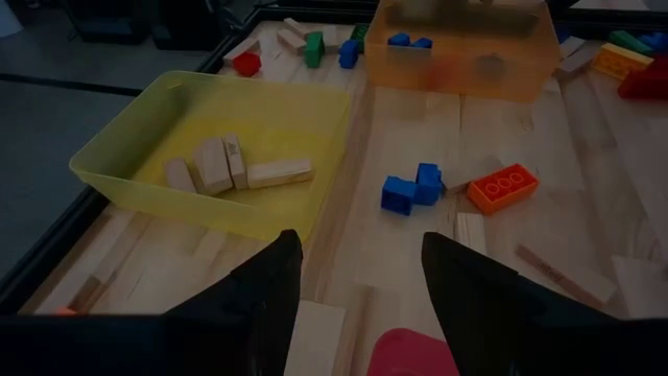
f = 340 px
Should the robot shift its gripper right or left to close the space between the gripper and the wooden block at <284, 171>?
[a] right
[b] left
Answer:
[b]
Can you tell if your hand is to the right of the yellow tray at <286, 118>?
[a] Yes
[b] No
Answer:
[a]
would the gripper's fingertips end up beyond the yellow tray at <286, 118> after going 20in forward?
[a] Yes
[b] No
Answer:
[a]
